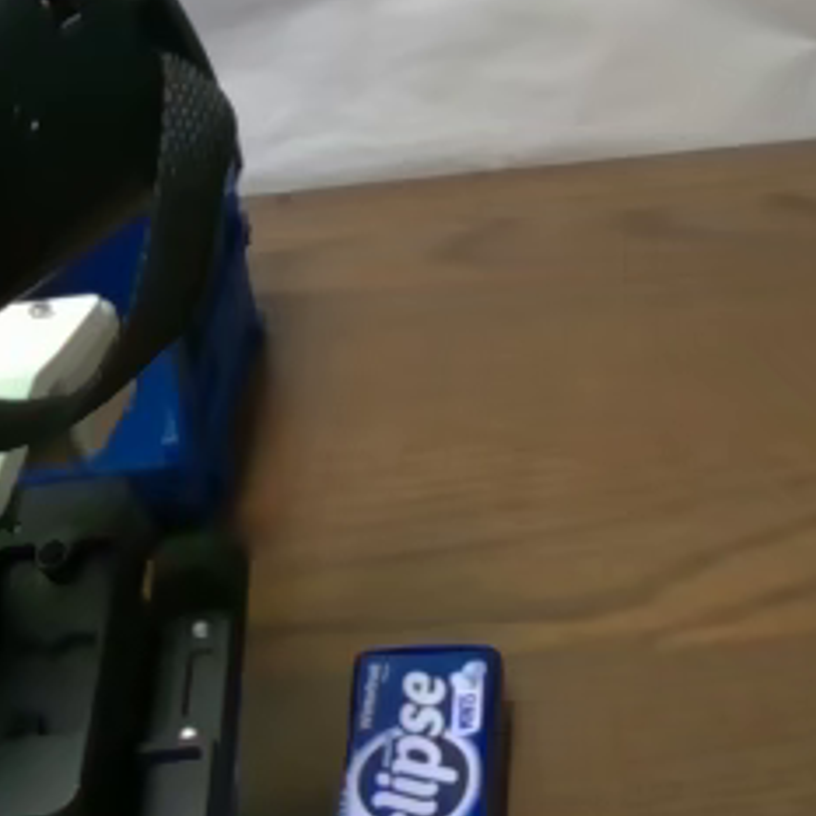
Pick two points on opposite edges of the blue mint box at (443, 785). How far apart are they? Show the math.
Real size ≈ 3.7 cm
Edge pixels: (345, 783), (506, 787)
Apparent size = √((506 - 345)² + (787 - 783)²) = 161 px
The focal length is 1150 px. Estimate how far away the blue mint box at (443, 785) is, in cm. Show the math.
Depth = focal length · real size / apparent size = 1150 · 3.7 / 161 = 26.4 cm
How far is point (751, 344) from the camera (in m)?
0.460
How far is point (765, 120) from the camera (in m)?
0.622
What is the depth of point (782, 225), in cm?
54.7
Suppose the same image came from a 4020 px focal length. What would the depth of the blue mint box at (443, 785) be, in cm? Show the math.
Depth = focal length · real size / apparent size = 4020 · 3.7 / 161 = 92.4 cm
